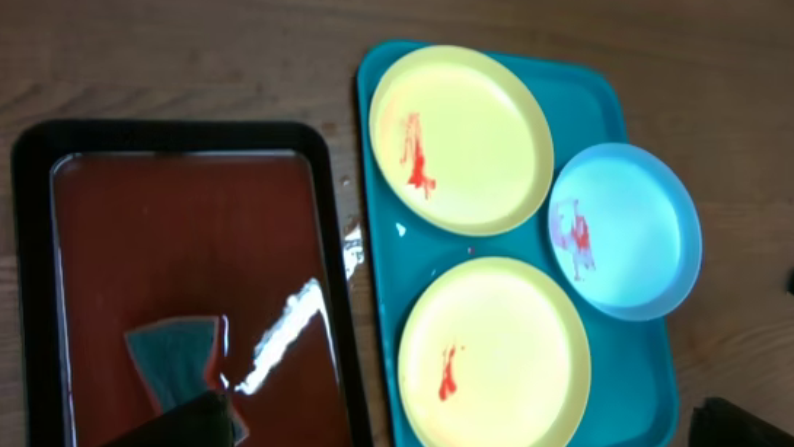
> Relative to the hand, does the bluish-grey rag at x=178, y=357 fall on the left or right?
left
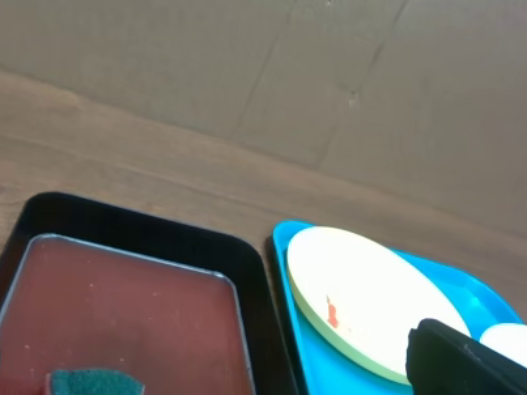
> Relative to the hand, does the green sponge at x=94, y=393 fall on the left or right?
left
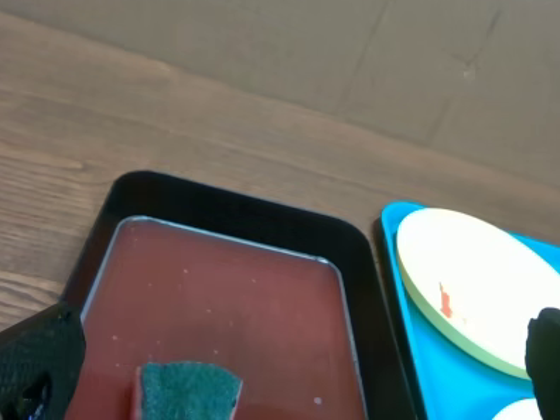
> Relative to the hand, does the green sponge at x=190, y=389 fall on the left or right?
left
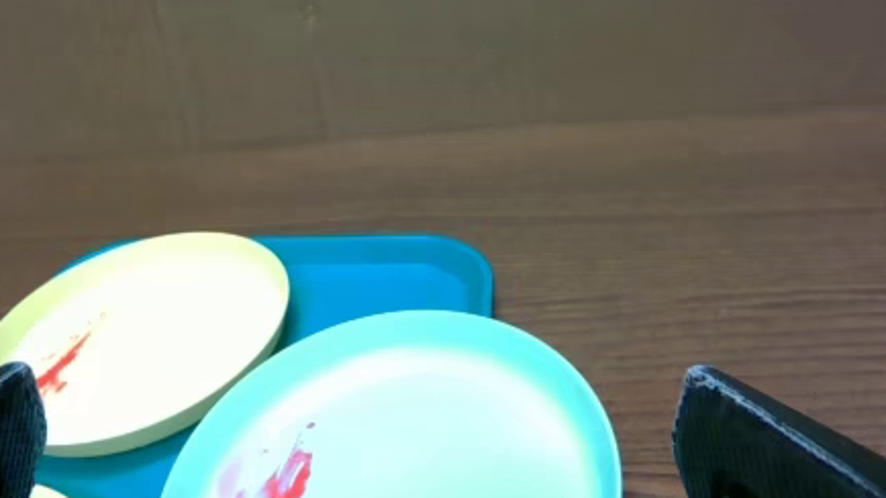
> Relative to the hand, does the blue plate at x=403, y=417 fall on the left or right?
right
